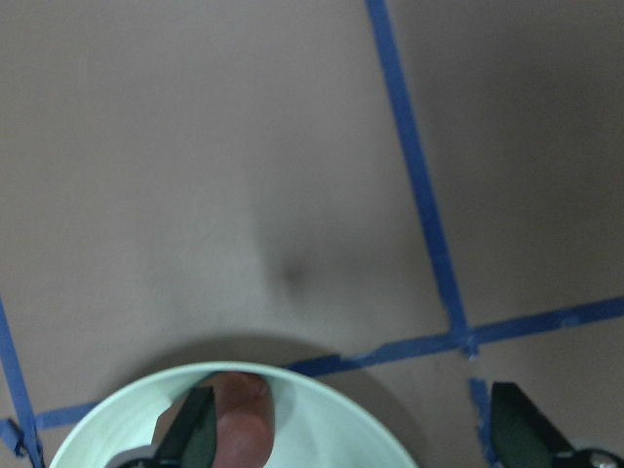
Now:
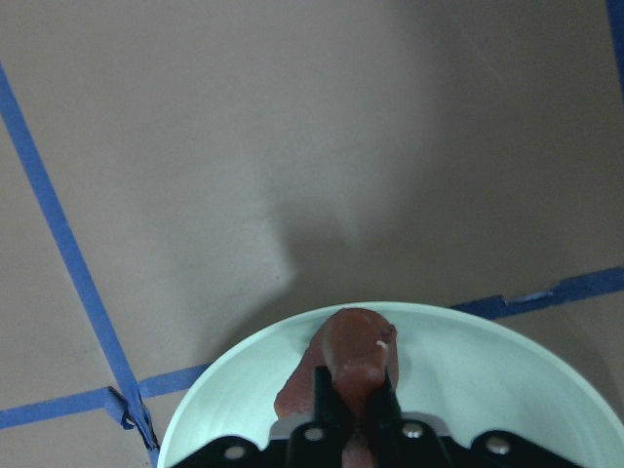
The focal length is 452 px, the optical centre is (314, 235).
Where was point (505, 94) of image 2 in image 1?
[339, 202]
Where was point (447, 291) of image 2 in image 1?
[296, 349]
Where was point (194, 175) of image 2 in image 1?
[103, 243]
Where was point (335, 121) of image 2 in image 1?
[216, 211]
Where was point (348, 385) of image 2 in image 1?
moved
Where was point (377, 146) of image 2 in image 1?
[247, 233]
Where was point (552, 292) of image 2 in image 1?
[376, 353]
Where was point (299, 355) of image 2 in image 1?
[171, 396]
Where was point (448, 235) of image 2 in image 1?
[298, 304]
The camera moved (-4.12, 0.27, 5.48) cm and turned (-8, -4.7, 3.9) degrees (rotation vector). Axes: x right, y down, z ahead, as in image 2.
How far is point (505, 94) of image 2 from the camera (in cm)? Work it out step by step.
Same point in image 1: (339, 202)
Lens distortion: small
With the camera's turn undone = (339, 202) rotated by (8, 4.7, -3.9) degrees = (373, 134)
Disparity in x = 373 - 505 = -132 px
Pixels from centre = 373 - 314 = 59 px
Depth = (focal length * move right - pixels from centre * move ahead) / disparity = (452 * (-4.12) - 59 * 5.48) / (-132) = (-1862.24 - 323.32) / (-132) = -2185.56 / (-132) = 16.6 cm
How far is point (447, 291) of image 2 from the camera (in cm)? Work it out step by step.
Same point in image 1: (296, 349)
Lens distortion: small
With the camera's turn undone = (296, 349) rotated by (8, 4.7, -3.9) degrees = (339, 284)
Disparity in x = 339 - 447 = -108 px
Pixels from centre = 339 - 314 = 25 px
Depth = (focal length * move right - pixels from centre * move ahead) / disparity = (452 * (-4.12) - 25 * 5.48) / (-108) = (-1862.24 - 137) / (-108) = -1999.24 / (-108) = 18.5 cm
